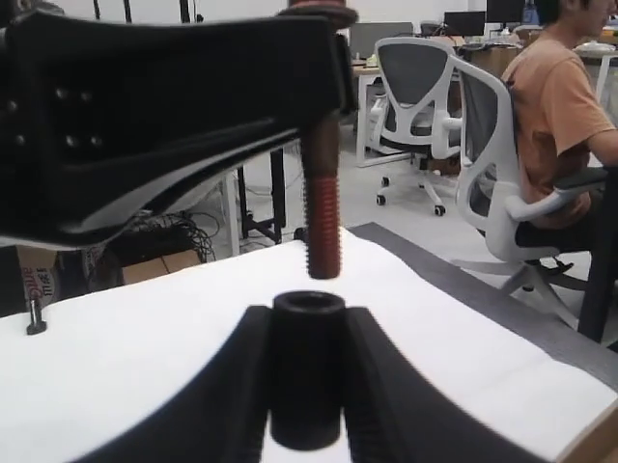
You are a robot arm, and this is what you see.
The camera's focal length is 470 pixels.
- depth at the bolt @ (x=323, y=217) (m): 0.11
- depth at the sleeve @ (x=307, y=370) (m): 0.11
- depth at pixel (x=83, y=135) (m): 0.12
- depth at pixel (x=503, y=105) (m): 1.35
- depth at pixel (x=48, y=380) (m): 0.51
- depth at pixel (x=486, y=275) (m): 2.15
